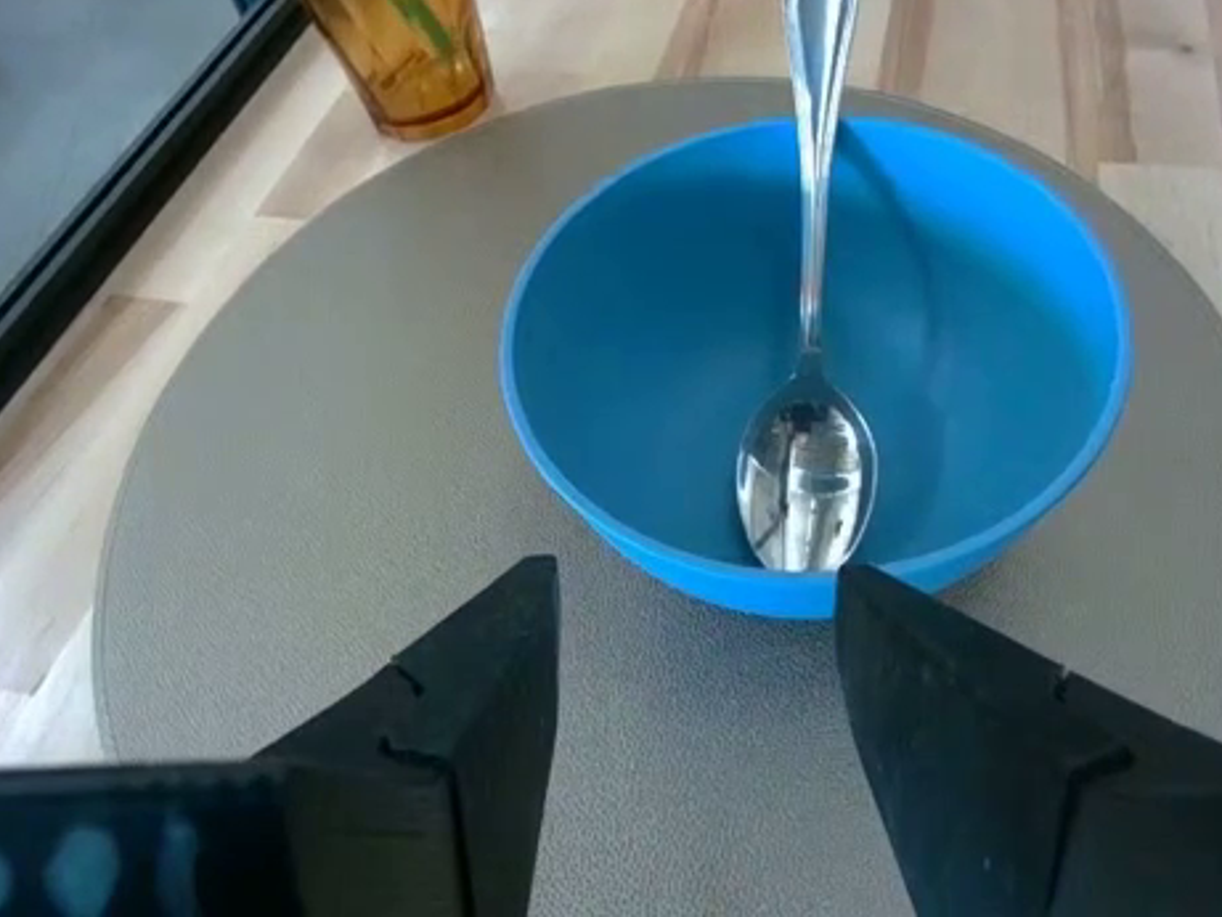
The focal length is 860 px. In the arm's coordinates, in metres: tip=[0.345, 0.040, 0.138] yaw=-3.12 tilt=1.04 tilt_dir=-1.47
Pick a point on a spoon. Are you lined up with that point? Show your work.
Spoon: at (807, 454)
Going straight down, the gripper lands at: (743, 862)
Gap right in the picture ≈ 0.027 m
Gap up in the picture ≈ 0.095 m
Picture right, in the arm's axes = (cos(yaw), sin(yaw)) = (cos(-3.12), sin(-3.12)) = (-1.000, -0.022)
Picture up, in the arm's axes = (-sin(yaw), cos(yaw)) = (0.022, -1.000)
Move = gap right * picture right + gap up * picture up = 0.027 * (-1.000, -0.022) + 0.095 * (0.022, -1.000) = (-0.025, -0.096) m
Goal = tip + move = (0.345, 0.040) + (-0.025, -0.096) = (0.320, -0.056) m
Length of the move = sqrt((-0.025)^2 + (-0.096)^2) = 0.099 m
Lined up (within 0.02 m)? 0.099 >= 0.02, so no
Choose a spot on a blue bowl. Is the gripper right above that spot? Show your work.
Blue bowl: at (976, 311)
Going straight down, the gripper lands at: (743, 862)
Gap right in the picture ≈ 0.080 m
Gap up in the picture ≈ 0.133 m
Picture right, in the arm's axes = (cos(yaw), sin(yaw)) = (cos(-3.12), sin(-3.12)) = (-1.000, -0.022)
Picture up, in the arm's axes = (-sin(yaw), cos(yaw)) = (0.022, -1.000)
Move = gap right * picture right + gap up * picture up = 0.080 * (-1.000, -0.022) + 0.133 * (0.022, -1.000) = (-0.077, -0.135) m
Goal = tip + move = (0.345, 0.040) + (-0.077, -0.135) = (0.268, -0.095) m
Length of the move = sqrt((-0.077)^2 + (-0.135)^2) = 0.155 m
Lined up (within 0.02 m)? 0.155 >= 0.02, so no
